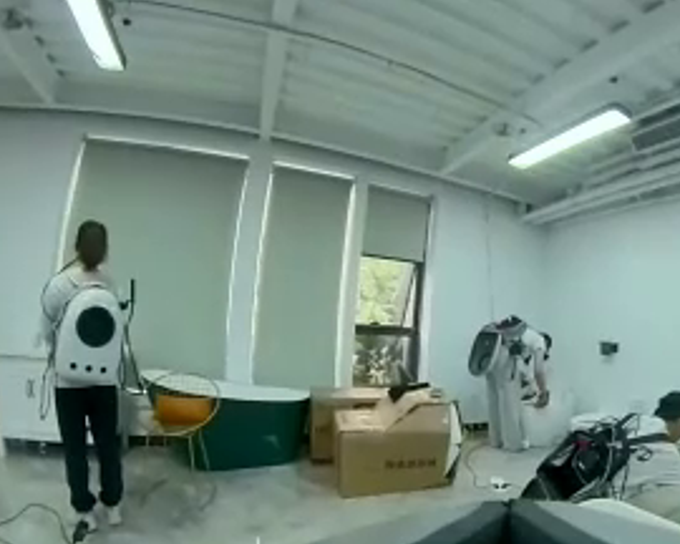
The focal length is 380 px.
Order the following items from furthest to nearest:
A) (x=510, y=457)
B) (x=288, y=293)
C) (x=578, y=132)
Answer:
(x=288, y=293) > (x=510, y=457) > (x=578, y=132)

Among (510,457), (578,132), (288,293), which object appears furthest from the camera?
(288,293)

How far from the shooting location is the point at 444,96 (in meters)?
2.806

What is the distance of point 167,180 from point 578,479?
3748mm

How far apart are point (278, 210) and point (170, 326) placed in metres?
1.357

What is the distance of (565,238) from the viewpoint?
12.583 feet

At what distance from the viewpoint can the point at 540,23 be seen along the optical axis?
1806mm

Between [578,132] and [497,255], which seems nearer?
[578,132]

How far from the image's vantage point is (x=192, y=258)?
11.442 ft

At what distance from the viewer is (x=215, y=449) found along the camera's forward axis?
268.3 cm

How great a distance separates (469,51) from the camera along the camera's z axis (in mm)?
2240

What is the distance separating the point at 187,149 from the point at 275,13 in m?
1.804

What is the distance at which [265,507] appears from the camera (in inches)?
84.05

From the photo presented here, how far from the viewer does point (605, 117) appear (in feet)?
6.194

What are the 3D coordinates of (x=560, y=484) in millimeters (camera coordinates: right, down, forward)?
(879, 927, 1269)

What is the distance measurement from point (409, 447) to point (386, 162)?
276.9 centimetres

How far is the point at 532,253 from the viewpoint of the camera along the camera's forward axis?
4.144 m

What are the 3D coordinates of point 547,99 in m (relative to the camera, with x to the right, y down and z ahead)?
(1.240, -1.189, 2.153)

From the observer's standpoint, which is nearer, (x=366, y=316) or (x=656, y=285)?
(x=656, y=285)

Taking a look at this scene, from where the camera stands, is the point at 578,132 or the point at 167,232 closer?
the point at 578,132

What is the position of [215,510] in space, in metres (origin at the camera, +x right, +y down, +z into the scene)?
(-0.821, 1.317, 2.092)

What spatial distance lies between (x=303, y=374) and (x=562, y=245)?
3137 mm

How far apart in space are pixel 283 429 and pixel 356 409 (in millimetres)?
568
